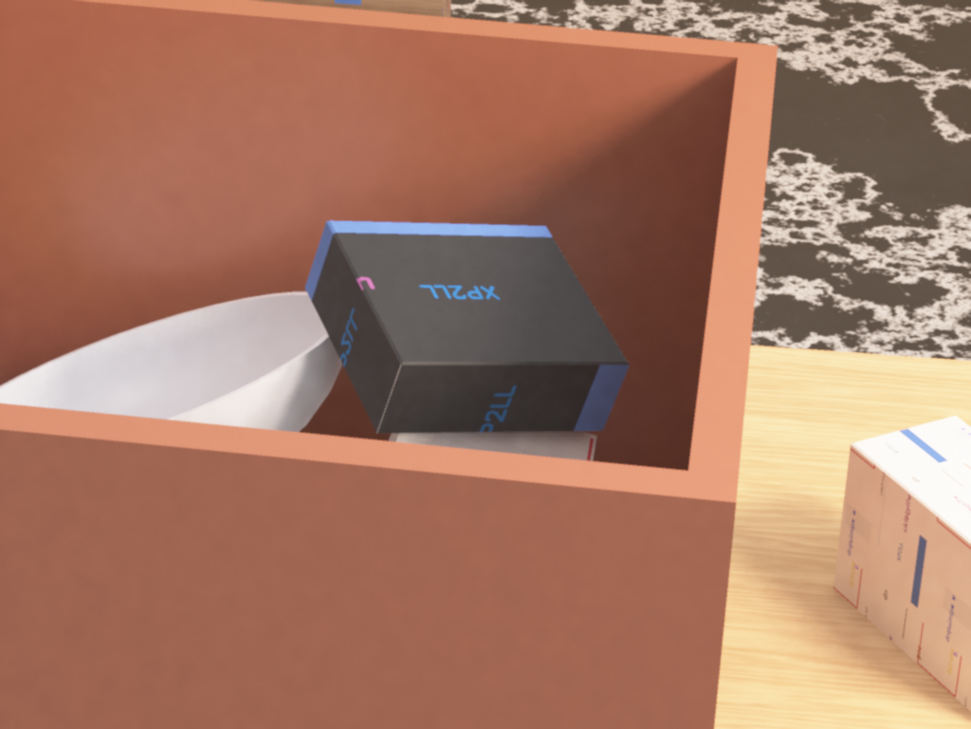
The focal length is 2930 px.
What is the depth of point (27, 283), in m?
1.087
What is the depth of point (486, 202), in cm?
104.8
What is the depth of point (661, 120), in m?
1.024
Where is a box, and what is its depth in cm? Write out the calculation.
Pixel: (464, 327)
Edges: (324, 327), (606, 327)
Span in the image = 606 - 324 = 282 px
Real span: about 9.2 cm
Distance = focal length * real span / span in the image = 2930 * 9.2 / 282 = 95.6 cm
